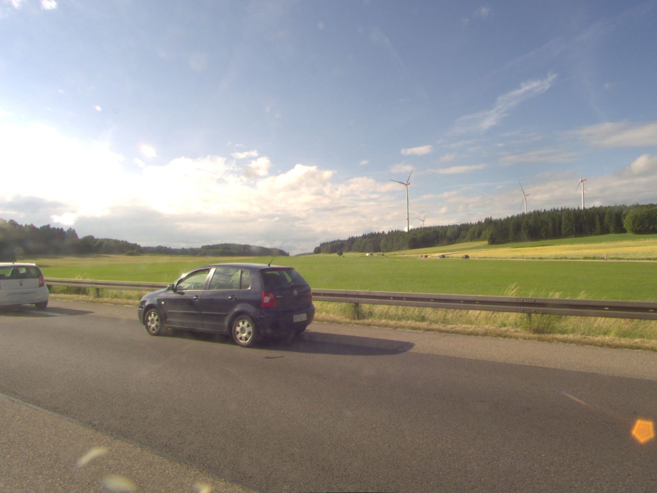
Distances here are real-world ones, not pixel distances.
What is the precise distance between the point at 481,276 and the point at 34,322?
52.0 m

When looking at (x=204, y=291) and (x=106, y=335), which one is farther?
(x=106, y=335)

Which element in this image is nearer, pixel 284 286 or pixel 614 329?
pixel 284 286

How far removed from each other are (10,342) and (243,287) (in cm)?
432

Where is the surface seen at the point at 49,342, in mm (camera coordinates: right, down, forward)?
(-5153, 1700, 7699)

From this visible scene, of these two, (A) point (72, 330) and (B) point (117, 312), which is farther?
(B) point (117, 312)

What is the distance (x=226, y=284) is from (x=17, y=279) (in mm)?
8861

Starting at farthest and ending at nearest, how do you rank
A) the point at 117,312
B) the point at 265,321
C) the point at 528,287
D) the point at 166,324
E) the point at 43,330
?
the point at 528,287, the point at 117,312, the point at 43,330, the point at 166,324, the point at 265,321

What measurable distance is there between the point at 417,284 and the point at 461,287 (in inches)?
264

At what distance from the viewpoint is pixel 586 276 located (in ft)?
161

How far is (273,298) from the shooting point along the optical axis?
7.00 meters

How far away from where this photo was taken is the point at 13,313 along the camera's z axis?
40.9ft

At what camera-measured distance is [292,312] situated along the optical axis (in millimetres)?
7150

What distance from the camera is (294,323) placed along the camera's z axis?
23.5ft

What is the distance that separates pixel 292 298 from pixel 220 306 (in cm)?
131

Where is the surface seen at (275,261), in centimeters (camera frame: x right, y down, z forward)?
(-101, 28, 781)

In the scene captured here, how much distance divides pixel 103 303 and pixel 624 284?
41671 mm

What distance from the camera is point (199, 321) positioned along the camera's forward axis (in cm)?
764

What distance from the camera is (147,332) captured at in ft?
28.6

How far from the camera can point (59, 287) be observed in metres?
19.0

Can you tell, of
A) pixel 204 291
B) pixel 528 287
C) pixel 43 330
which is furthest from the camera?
pixel 528 287

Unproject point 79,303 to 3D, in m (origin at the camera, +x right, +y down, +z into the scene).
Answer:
(-8.84, 1.96, 14.78)

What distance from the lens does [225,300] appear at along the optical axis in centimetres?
732
